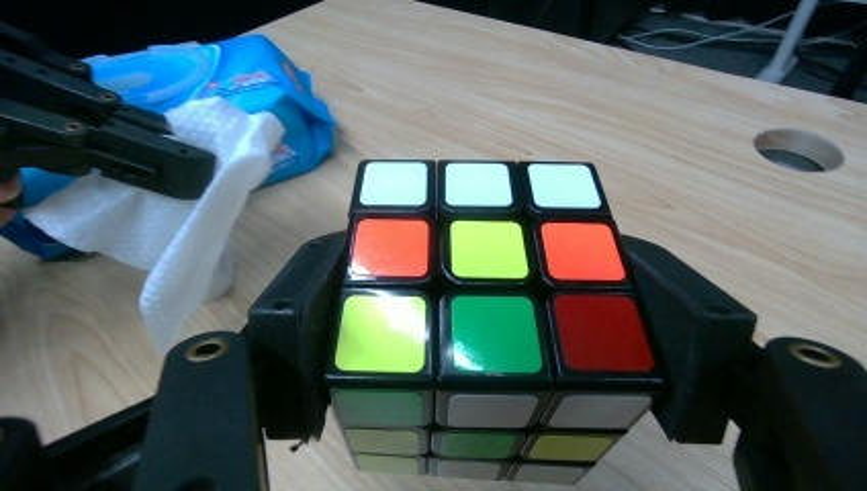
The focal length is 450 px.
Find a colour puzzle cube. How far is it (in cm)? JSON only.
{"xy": [495, 371], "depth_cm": 7.0}
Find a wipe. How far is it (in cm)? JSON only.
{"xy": [164, 221], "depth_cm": 19.2}
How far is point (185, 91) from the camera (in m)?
0.279
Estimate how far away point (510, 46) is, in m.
0.441
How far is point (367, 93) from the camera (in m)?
0.397
